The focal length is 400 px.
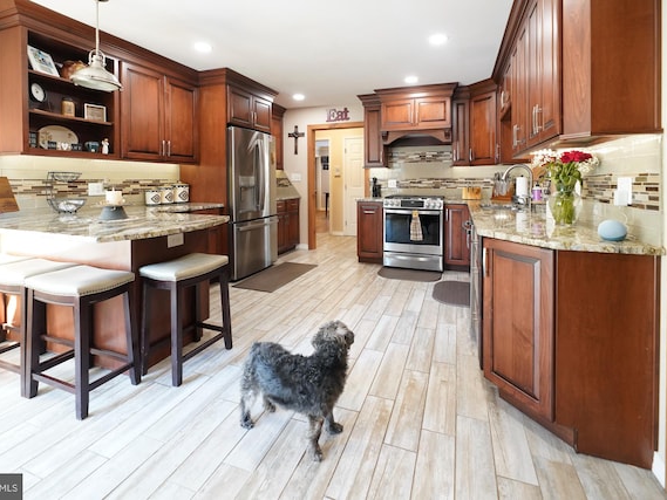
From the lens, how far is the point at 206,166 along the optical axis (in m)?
4.51

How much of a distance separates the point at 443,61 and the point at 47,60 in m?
3.62

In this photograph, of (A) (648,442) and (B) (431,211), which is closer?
(A) (648,442)

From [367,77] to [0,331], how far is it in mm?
4335

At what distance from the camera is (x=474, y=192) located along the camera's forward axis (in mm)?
5349

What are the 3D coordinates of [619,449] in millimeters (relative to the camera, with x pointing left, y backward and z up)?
(-1132, -1622, -791)

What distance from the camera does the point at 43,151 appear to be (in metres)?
2.91

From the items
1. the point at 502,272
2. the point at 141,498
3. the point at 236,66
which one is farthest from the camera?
the point at 236,66

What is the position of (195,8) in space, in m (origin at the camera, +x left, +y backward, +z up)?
(1.02, -2.87, 1.78)

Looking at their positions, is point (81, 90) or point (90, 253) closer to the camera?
point (90, 253)

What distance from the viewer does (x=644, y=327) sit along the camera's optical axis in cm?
154

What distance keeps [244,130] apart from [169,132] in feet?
2.79

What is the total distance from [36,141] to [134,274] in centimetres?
179

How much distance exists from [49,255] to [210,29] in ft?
7.18

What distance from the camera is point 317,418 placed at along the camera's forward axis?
5.20 ft

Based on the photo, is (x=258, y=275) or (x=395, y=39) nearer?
(x=395, y=39)

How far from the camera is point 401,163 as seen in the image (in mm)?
6012

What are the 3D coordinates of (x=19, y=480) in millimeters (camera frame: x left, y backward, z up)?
(1173, -1426, -862)

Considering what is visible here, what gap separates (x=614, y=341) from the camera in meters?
1.58

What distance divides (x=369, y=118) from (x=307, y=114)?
1.31 metres

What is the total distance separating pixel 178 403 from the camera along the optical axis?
1998 mm

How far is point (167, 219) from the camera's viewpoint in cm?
259

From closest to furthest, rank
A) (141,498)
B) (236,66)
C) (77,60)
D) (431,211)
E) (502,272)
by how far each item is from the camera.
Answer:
1. (141,498)
2. (502,272)
3. (77,60)
4. (236,66)
5. (431,211)
